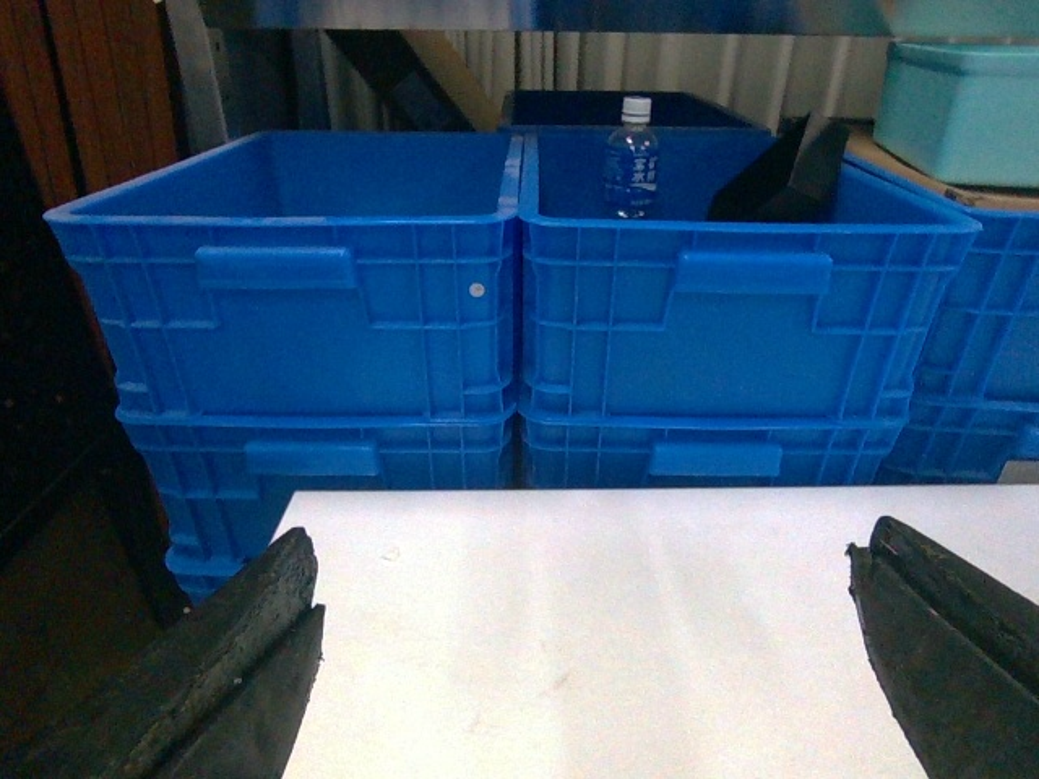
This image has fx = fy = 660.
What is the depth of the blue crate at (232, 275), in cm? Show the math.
Actual size ≈ 29.9 cm
Edge pixels: (80, 275), (513, 275)
Size in pixels = 513 - 80 = 433 px
Depth = focal length · actual size / size in pixels = 660 · 29.9 / 433 = 45.6 cm
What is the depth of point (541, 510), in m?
0.49
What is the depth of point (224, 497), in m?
0.54
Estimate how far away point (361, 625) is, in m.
0.40
